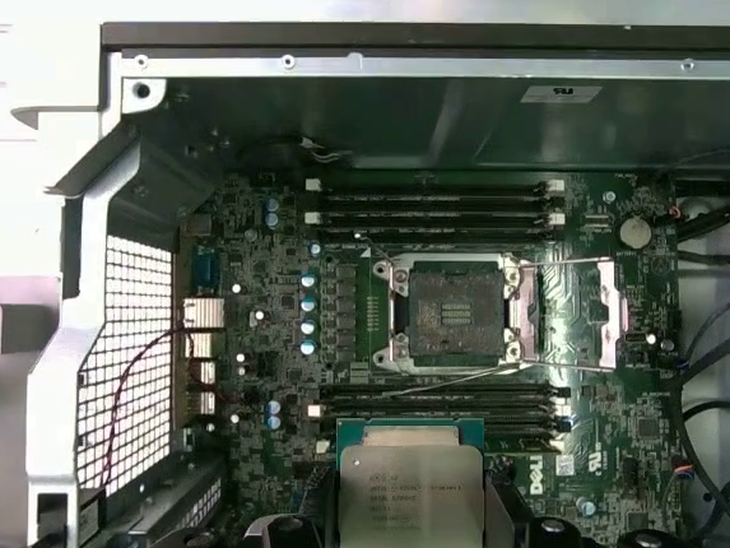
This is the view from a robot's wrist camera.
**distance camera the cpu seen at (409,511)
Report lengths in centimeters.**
14.7 cm

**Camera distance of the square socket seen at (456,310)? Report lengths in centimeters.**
31.4 cm

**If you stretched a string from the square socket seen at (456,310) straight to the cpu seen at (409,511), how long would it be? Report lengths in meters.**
0.179 m

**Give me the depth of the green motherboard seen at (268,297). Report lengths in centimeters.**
32.0 cm

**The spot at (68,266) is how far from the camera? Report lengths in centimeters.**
18.6 cm

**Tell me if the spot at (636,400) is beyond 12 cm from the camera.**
yes

